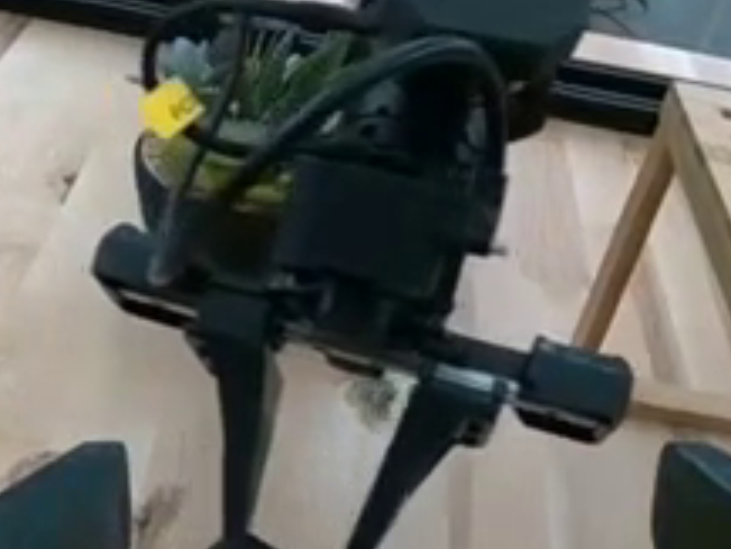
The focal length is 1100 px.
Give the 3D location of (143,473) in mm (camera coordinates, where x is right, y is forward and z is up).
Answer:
(-93, 451, -83)

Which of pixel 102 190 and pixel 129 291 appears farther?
pixel 102 190

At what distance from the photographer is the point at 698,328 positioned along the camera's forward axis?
62.3cm

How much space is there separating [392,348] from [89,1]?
51.9 cm

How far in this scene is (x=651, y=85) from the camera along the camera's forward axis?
83.3 cm

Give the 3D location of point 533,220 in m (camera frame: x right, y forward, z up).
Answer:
(0.102, 0.680, 0.033)

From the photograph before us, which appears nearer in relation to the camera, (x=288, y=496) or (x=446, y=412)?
(x=446, y=412)

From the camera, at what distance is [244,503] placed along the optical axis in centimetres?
34.4

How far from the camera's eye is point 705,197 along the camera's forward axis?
41.0 cm

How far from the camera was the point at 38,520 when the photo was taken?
8.2 cm

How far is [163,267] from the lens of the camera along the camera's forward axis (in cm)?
34.5

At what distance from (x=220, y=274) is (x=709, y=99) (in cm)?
23.2

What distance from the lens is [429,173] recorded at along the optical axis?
327 mm

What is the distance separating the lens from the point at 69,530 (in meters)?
0.082

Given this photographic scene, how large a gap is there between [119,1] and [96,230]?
0.262 meters

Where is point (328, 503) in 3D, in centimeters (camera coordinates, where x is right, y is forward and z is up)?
(-1.6, 45.8, -9.6)

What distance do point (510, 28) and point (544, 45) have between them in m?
0.010

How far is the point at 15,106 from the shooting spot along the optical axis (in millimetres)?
671

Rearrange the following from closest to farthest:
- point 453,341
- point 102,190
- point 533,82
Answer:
point 533,82
point 453,341
point 102,190

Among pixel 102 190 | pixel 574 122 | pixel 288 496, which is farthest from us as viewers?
pixel 574 122

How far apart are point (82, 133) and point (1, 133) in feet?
0.157

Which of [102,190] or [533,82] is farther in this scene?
[102,190]

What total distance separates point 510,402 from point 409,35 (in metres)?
0.116
